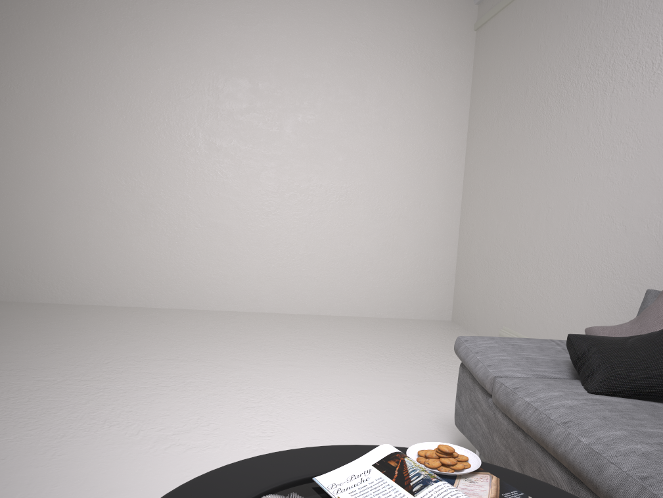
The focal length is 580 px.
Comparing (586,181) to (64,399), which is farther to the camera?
(586,181)

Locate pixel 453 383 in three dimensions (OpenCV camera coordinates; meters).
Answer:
(0.76, 0.84, 3.60)

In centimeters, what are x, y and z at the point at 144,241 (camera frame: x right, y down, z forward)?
(-173, -7, 547)

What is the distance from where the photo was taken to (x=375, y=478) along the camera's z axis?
1.17 meters

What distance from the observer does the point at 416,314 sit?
19.2 ft

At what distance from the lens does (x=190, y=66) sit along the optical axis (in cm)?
542

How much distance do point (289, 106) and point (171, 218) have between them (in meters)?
1.52

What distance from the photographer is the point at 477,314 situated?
5254mm

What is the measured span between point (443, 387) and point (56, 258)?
376 centimetres

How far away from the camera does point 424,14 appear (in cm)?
567

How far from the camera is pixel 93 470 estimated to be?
7.12 ft

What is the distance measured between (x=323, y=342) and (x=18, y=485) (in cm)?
270

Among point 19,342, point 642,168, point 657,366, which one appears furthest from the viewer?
point 19,342

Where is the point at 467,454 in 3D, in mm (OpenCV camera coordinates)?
(316, 477, 1338)

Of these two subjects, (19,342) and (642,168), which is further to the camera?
(19,342)

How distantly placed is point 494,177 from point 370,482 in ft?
14.1

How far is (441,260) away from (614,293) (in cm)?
265

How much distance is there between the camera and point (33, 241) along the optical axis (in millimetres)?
5348

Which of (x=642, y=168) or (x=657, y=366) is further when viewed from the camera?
(x=642, y=168)

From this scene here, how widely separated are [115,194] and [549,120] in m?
3.79

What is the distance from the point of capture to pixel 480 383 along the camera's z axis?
2.21 m

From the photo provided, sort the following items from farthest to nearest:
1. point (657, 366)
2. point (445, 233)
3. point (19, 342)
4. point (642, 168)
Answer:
1. point (445, 233)
2. point (19, 342)
3. point (642, 168)
4. point (657, 366)

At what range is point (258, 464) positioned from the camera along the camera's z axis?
1.25 metres
